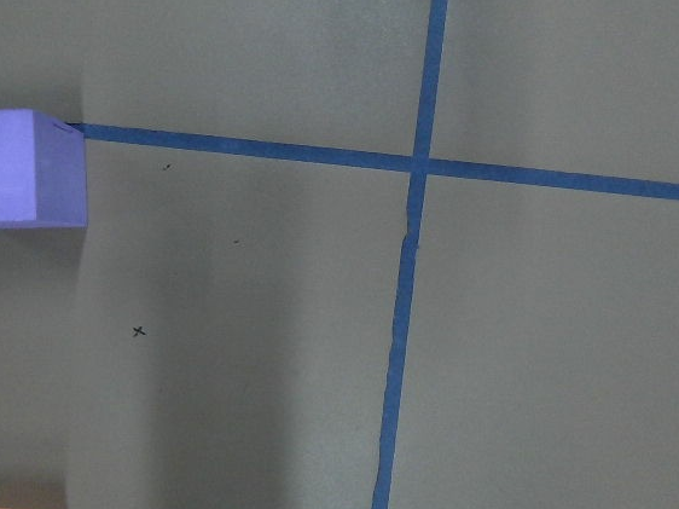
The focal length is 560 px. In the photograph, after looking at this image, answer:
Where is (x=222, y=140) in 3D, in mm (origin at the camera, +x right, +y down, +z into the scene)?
(-74, -72, 353)

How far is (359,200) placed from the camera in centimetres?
35.3

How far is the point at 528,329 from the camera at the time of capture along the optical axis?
0.353 m

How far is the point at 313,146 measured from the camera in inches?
13.90

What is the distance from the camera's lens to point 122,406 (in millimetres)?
353

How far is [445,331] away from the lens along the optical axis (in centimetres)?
35.3

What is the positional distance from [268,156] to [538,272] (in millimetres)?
184

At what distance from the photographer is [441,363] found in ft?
1.157

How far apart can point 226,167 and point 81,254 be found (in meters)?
0.109

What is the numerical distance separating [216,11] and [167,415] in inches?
10.17

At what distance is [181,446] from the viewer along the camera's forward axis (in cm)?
35.3

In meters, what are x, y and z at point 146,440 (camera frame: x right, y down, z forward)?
(-0.124, 0.120, 0.353)

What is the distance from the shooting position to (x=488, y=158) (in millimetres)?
353

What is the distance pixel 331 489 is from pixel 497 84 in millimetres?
275

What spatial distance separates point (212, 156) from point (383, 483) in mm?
234

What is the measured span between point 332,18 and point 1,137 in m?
0.204

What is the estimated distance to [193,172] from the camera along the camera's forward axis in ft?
1.160

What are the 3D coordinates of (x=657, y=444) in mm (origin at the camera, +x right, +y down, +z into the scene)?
(200, 119, 352)
